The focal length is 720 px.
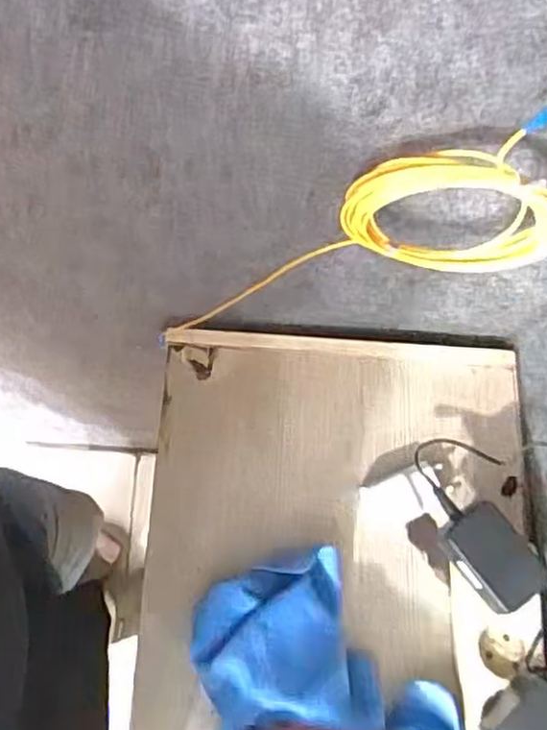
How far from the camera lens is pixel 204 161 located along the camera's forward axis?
376 mm

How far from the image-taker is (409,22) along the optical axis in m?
0.268

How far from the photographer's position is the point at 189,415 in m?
0.613

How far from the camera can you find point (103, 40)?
28.1 cm

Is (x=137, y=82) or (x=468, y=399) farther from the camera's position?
(x=468, y=399)

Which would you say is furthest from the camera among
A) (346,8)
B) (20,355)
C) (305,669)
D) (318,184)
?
(20,355)

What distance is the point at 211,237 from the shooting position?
0.463 meters

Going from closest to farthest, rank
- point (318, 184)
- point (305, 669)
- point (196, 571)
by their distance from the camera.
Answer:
point (318, 184) → point (305, 669) → point (196, 571)

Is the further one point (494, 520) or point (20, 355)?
point (20, 355)

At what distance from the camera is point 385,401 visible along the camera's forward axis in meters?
0.611

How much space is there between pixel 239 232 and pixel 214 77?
15.5cm

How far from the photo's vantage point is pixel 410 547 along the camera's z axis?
58.6 cm

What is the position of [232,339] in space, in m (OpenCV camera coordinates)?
(-0.036, -0.023, 0.616)

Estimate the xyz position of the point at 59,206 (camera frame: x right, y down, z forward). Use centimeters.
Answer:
(-13.0, -9.7, 42.4)

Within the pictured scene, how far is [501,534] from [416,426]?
0.373 ft

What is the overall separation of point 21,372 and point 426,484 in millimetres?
502

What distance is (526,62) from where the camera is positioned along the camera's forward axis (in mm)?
290

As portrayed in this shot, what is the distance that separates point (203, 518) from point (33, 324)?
24.0 centimetres

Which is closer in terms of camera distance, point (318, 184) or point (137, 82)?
point (137, 82)

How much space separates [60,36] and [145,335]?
1.353 ft

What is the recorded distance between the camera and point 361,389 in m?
0.613

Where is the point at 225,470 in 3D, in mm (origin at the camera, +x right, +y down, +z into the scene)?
(-40, 85, 605)

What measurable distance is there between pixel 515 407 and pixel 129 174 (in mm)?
390
